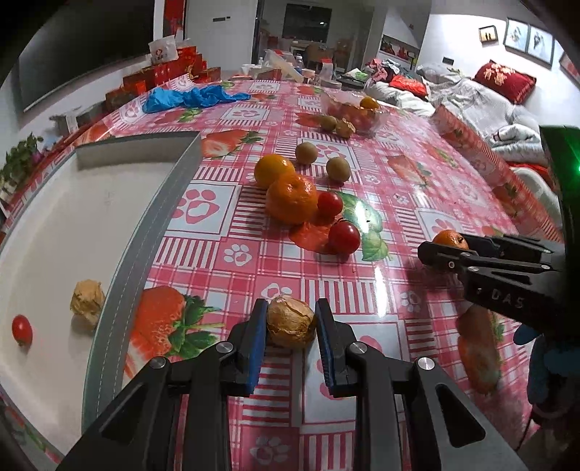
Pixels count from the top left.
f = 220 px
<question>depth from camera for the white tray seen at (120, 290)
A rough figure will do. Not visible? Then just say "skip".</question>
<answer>Roughly 0.09 m.</answer>
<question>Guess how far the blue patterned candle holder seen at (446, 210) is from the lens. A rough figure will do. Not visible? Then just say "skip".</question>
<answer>skip</answer>
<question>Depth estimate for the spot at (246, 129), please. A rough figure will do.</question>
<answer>I'd estimate 0.28 m.</answer>
